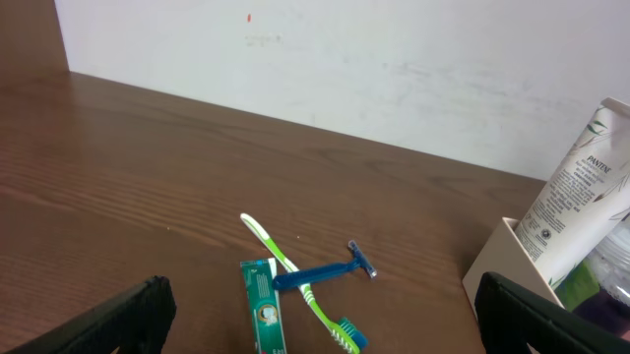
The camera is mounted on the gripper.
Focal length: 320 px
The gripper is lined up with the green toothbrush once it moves 2.0 centimetres right and 15.4 centimetres down.
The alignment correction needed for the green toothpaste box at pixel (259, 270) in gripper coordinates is 5.3 centimetres left and 13.2 centimetres down.
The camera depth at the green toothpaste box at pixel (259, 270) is 29.1 centimetres.
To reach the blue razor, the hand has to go left.
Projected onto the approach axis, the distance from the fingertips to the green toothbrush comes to 10.8 centimetres.
